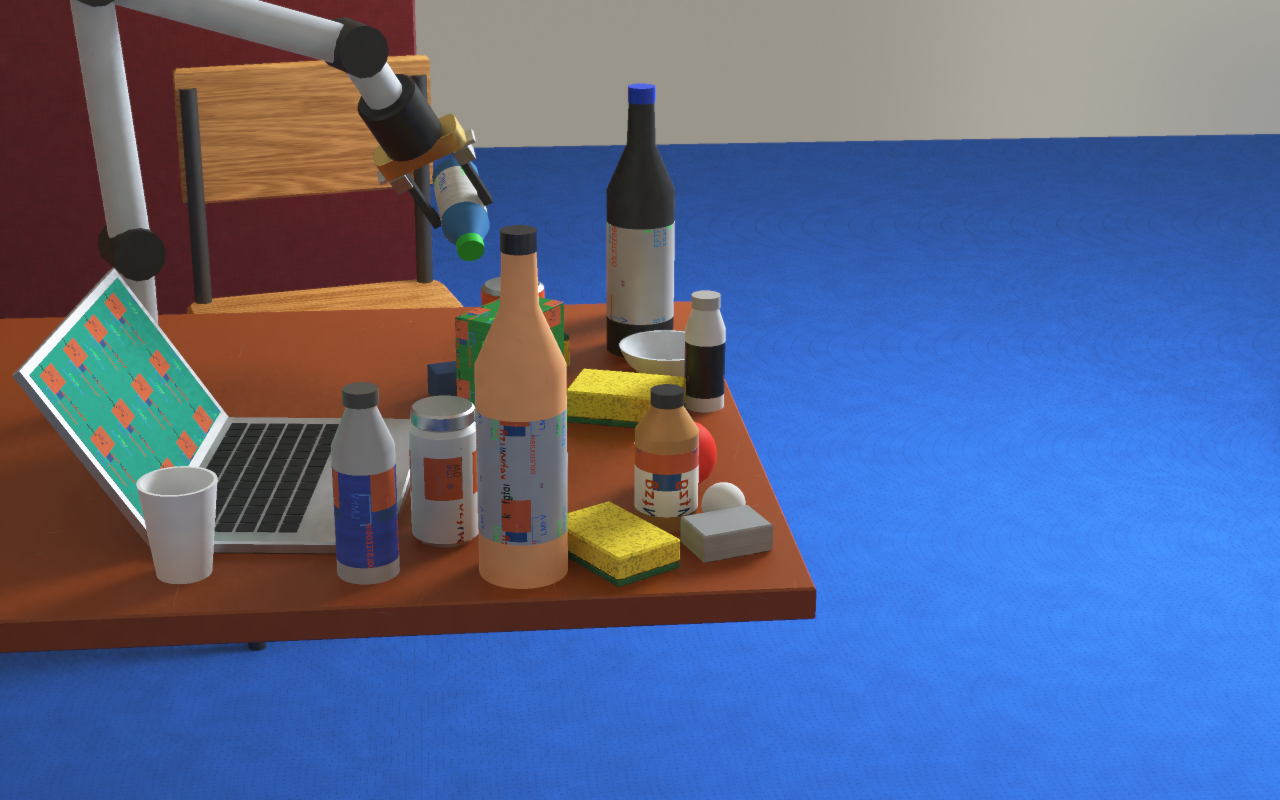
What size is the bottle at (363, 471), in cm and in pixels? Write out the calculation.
Real size ~ 17.2 cm
Opposite edges: (359, 382), (369, 583)
Size in pixels = sqrt((369 - 359)**2 + (583 - 382)**2) = 201 px
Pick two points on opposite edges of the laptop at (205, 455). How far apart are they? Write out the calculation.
Real size ~ 31.1 cm
Opposite edges: (39, 345), (335, 542)
Size in pixels = sqrt((335 - 39)**2 + (542 - 345)**2) = 356 px
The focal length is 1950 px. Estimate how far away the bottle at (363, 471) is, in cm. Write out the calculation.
Distance from the camera = focal length * real size / size in pixels = 1950 * 17.2 / 201 = 166.9 cm
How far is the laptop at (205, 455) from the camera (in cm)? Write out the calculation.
Distance from the camera = focal length * real size / size in pixels = 1950 * 31.1 / 356 = 170.4 cm
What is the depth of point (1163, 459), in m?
3.865
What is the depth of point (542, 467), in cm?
160.5
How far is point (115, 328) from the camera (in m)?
1.853
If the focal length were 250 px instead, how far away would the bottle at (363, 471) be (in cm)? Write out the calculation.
Distance from the camera = focal length * real size / size in pixels = 250 * 17.2 / 201 = 21.4 cm
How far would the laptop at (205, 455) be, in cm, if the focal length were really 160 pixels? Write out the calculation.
Distance from the camera = focal length * real size / size in pixels = 160 * 31.1 / 356 = 14.0 cm
